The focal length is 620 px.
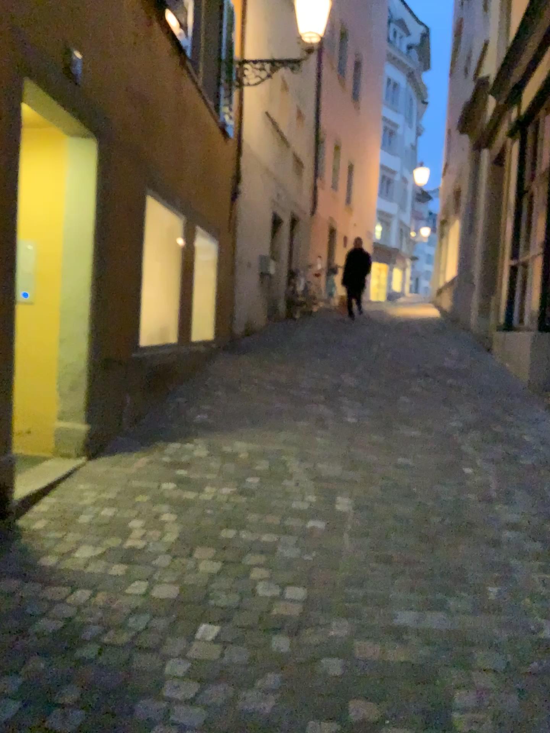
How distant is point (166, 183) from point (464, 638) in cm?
404

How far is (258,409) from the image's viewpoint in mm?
4941

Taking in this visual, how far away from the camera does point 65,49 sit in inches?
125

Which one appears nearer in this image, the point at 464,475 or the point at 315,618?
the point at 315,618

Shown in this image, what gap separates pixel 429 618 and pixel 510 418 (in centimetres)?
301

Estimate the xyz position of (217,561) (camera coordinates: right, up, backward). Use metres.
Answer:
(-0.23, -0.83, -2.51)

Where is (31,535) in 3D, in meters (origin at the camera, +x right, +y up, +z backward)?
(-1.07, -0.78, -2.71)

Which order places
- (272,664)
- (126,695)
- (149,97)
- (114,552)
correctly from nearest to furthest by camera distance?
(126,695), (272,664), (114,552), (149,97)

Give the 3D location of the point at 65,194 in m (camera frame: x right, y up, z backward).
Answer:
(-1.30, 1.02, -3.86)

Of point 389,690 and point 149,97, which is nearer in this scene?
point 389,690

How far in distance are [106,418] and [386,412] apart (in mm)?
2183

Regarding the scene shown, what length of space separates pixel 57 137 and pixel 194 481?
221 centimetres

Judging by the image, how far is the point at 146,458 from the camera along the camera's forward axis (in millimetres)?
3822

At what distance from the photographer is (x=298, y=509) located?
3.05 m

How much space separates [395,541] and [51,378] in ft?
6.95

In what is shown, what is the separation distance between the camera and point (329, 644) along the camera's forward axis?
78.6 inches

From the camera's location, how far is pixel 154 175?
4.72m

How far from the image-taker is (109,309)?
157 inches

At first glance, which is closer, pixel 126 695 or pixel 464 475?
pixel 126 695

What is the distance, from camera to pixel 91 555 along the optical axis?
2537 mm

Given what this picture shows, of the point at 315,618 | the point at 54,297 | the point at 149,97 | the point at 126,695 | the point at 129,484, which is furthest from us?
the point at 149,97

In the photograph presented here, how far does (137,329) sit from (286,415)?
4.32 ft

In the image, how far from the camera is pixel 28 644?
6.42 ft
